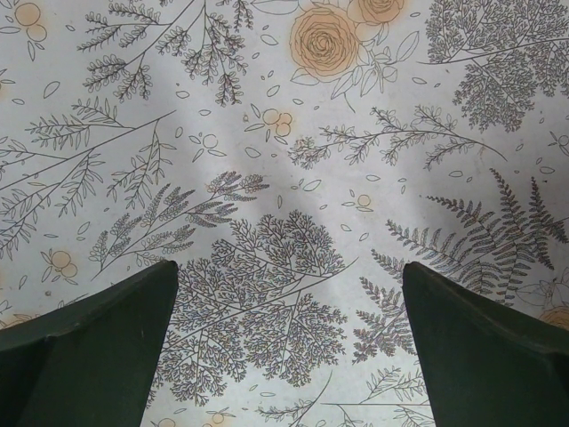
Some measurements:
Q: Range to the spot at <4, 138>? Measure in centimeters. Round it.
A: 21cm
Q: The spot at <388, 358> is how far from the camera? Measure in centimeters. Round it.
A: 23cm
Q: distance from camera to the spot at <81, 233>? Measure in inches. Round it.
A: 8in
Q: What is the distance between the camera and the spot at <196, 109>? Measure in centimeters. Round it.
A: 21cm
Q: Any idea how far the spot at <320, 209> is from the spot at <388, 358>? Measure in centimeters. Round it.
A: 10cm
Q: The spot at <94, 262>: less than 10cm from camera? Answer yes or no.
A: no
